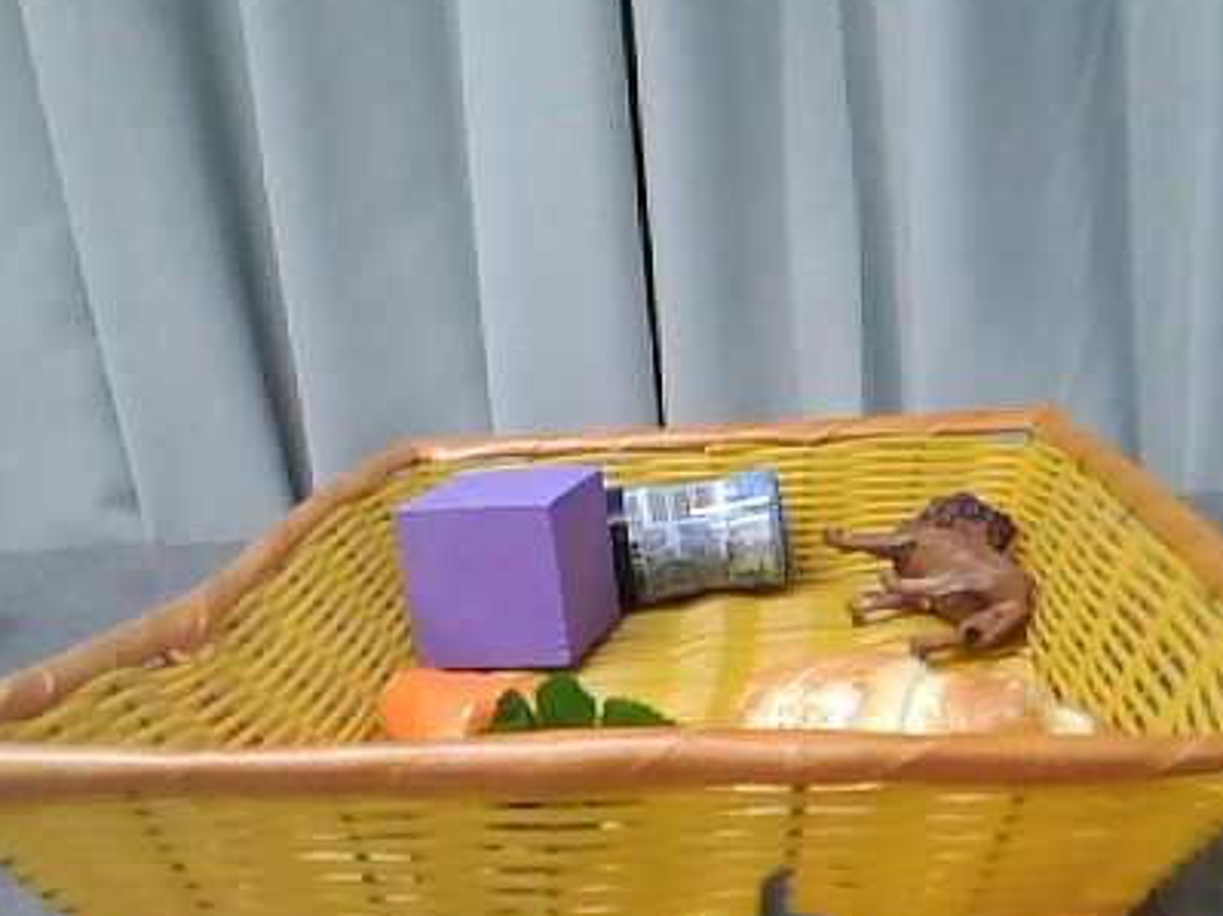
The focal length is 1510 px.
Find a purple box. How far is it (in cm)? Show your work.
Location: (507, 552)
Endpoints: (404, 584), (611, 556)
Apparent size = sqrt((611 - 404)^2 + (584 - 556)^2) = 209 px
Physical size: about 7.7 cm
Depth = focal length * physical size / apparent size = 1510 * 7.7 / 209 = 55.6 cm
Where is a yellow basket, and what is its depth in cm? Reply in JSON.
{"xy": [188, 776], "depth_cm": 27.3}
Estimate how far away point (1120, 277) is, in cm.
74.1
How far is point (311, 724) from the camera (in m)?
0.458
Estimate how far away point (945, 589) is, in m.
0.522
